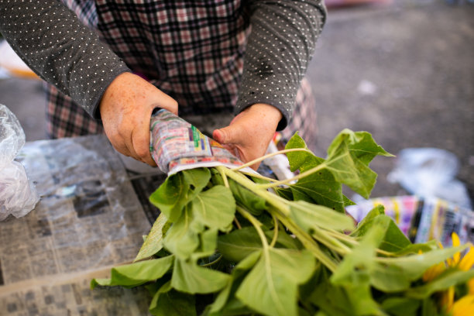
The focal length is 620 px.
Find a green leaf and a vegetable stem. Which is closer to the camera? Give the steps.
Green leaf: at (420, 261), depth ~ 64.4 cm
Vegetable stem: at (268, 156), depth ~ 75.1 cm
Compare the depths: 64.4 < 75.1
Closer: green leaf
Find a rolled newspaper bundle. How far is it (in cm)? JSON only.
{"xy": [185, 145], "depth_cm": 79.0}
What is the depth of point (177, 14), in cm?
96.2
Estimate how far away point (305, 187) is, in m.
0.781
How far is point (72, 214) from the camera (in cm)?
87.1
